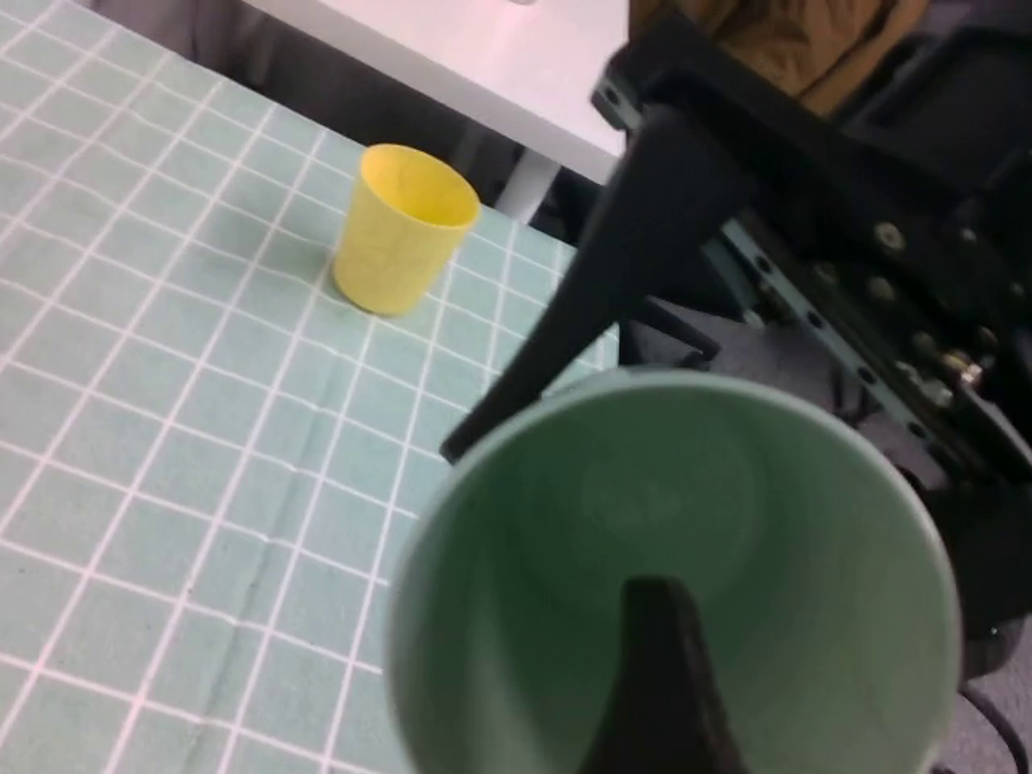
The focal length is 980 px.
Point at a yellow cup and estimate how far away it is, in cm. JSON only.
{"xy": [389, 218], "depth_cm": 55.2}
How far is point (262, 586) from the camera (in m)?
0.44
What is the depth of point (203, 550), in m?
0.44
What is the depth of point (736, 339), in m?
2.25
